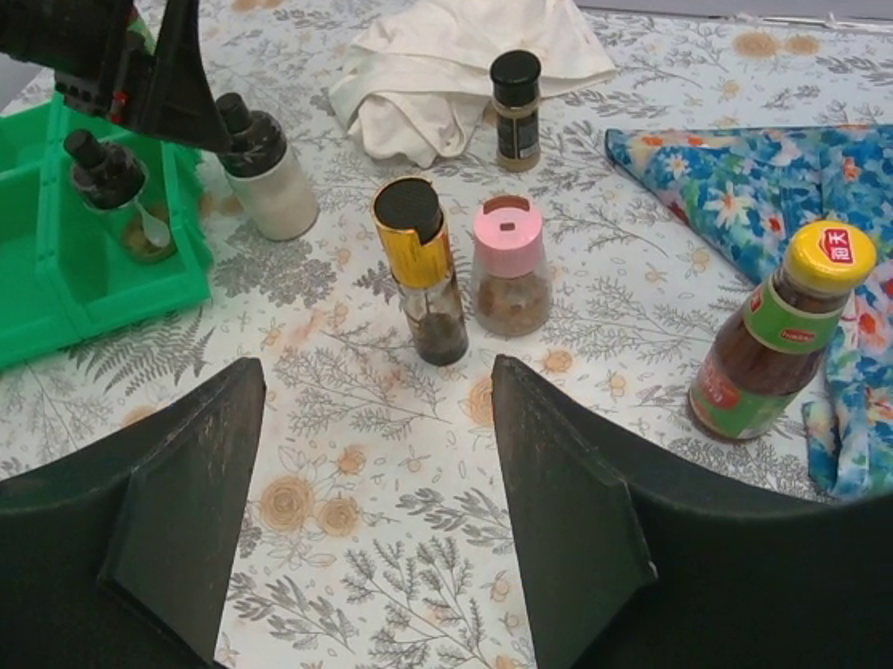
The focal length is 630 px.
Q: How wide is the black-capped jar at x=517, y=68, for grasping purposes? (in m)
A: Best guess: 0.036 m.
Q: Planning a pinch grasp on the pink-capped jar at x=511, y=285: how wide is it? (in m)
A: Approximately 0.050 m.
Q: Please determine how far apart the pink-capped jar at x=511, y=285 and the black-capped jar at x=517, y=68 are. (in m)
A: approx 0.187 m
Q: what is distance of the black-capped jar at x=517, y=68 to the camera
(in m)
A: That's 0.503 m.
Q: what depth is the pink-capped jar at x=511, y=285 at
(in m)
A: 0.442 m, roughly.
